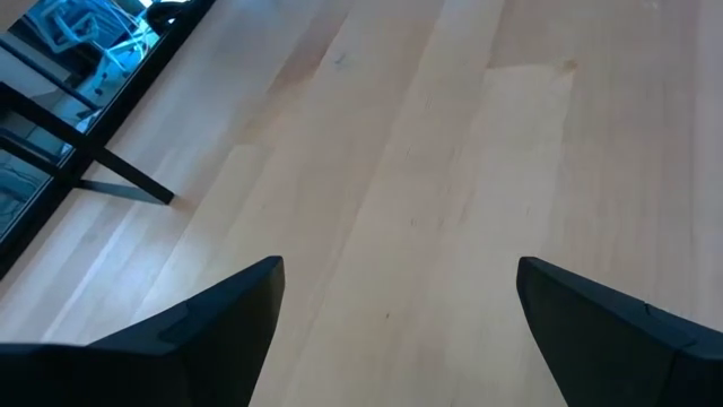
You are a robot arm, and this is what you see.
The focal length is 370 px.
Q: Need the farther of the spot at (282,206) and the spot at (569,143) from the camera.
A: The spot at (282,206)
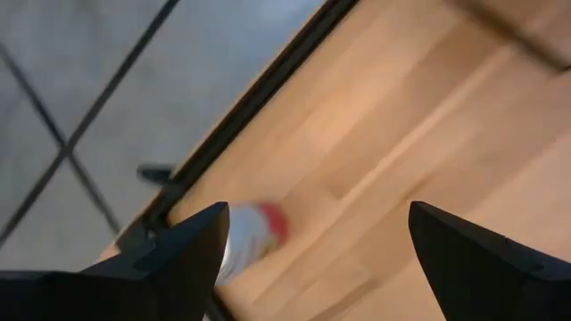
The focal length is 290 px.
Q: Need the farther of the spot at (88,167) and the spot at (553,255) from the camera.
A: The spot at (88,167)
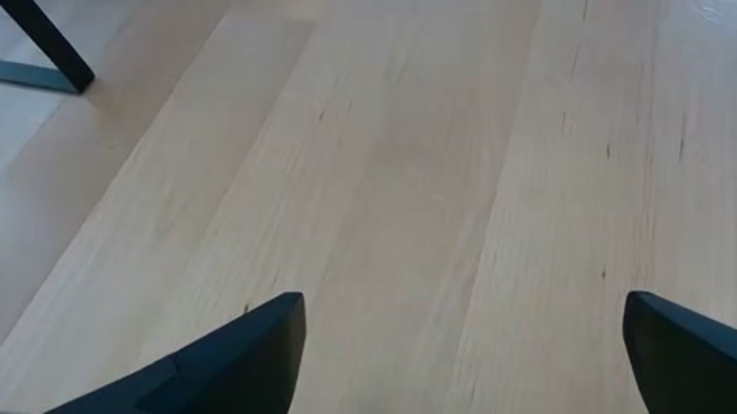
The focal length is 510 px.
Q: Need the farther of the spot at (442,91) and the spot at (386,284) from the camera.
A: The spot at (442,91)
